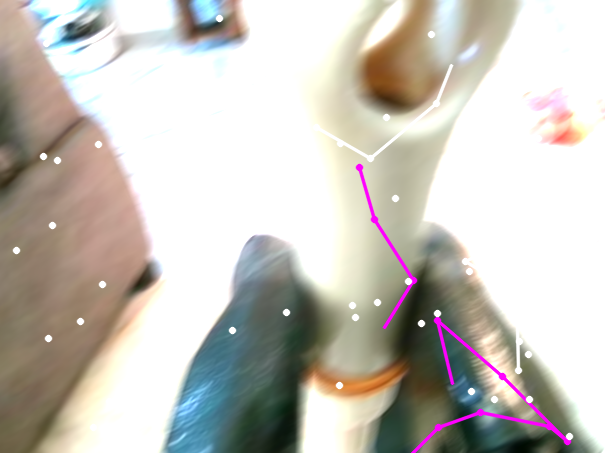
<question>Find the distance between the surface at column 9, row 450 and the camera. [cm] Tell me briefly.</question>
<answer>Roughly 78.9 cm.</answer>
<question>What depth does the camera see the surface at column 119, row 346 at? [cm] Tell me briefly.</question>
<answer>Looks like 104.5 cm.</answer>
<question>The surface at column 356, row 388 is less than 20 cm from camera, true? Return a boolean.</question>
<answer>true</answer>
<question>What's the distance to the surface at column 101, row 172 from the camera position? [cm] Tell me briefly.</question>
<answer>Depth: 91.0 cm.</answer>
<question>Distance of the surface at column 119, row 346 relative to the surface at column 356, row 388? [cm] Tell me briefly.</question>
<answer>That's roughly 106.6 cm.</answer>
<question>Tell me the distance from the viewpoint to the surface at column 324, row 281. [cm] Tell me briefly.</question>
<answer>About 7.6 cm.</answer>
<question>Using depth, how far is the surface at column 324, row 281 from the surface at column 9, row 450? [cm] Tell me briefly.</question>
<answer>About 93.8 cm.</answer>
